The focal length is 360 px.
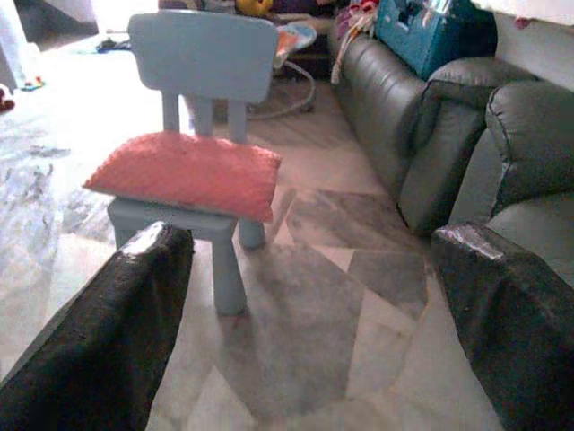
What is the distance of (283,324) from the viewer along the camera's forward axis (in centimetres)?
90.8

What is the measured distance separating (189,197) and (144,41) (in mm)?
388

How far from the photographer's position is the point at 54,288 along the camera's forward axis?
0.952 meters

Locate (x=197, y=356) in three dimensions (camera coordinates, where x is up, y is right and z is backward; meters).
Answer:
(-0.330, -0.211, -0.836)

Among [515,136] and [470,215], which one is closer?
[515,136]

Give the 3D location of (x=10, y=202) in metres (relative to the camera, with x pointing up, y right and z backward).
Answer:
(0.030, -0.928, -1.210)

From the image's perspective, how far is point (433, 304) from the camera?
97.4cm

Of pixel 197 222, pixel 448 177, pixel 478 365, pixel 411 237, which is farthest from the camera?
pixel 411 237

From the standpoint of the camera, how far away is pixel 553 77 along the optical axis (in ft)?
2.404

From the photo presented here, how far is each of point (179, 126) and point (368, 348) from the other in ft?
2.351

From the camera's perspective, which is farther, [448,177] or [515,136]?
[448,177]

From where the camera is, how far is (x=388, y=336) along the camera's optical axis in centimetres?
89.7

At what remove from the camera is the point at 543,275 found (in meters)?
0.071

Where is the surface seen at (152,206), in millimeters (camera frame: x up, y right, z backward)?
(12, -294, -784)

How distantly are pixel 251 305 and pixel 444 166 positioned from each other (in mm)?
606

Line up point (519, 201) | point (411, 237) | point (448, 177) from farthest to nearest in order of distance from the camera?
1. point (411, 237)
2. point (448, 177)
3. point (519, 201)

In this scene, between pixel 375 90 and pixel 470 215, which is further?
pixel 375 90

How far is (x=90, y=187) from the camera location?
2.587 ft

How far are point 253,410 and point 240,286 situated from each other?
26.8cm

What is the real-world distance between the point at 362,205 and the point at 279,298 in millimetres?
501

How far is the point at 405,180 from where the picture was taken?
1135mm

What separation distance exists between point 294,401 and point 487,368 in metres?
0.785

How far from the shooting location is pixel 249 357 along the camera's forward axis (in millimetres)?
838
